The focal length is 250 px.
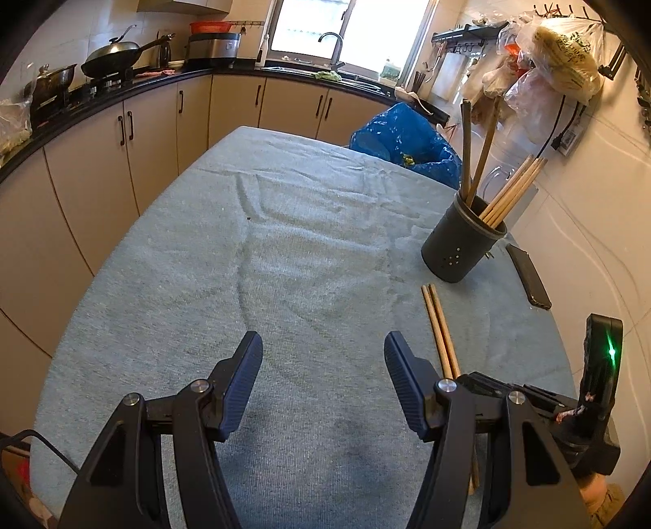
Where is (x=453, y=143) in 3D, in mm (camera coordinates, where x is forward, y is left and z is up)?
(1068, -687, 679)

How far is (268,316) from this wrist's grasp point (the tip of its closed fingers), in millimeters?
92

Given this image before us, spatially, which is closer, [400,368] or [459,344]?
[400,368]

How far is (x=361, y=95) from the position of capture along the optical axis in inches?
44.77

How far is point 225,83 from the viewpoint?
1.093 metres

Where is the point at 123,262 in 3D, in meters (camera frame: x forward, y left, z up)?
(0.194, 0.204, 0.010)

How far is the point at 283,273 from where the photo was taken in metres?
0.245

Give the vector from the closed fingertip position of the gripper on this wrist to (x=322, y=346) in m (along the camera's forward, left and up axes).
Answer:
(0.074, 0.001, -0.029)

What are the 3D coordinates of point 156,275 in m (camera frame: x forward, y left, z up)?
(0.200, 0.160, -0.003)

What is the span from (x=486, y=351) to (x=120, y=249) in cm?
43.4

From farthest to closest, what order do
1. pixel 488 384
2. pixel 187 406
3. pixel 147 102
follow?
1. pixel 147 102
2. pixel 488 384
3. pixel 187 406

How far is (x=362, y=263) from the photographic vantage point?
28.5cm

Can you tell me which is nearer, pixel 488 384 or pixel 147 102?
pixel 488 384

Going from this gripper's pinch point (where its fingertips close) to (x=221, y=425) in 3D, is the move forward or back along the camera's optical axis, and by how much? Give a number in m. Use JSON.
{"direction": "back", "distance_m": 0.069}

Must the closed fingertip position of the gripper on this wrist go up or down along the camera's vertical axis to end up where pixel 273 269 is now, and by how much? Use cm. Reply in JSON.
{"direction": "up", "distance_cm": 3.7}

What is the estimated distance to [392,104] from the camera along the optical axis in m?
1.152

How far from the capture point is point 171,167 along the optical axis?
1098mm

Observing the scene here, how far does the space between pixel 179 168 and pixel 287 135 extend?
1.074 m

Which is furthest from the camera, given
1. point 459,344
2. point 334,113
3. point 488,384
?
point 334,113

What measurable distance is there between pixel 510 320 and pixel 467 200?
20.1 cm

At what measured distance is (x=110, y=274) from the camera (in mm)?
181

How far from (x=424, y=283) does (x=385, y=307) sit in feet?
0.250

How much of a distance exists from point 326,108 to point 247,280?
1.365 metres

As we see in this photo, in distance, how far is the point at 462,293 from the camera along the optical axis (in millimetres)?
300

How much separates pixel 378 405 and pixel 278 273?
153 millimetres

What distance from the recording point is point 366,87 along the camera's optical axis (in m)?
1.231

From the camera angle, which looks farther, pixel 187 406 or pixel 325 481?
pixel 325 481
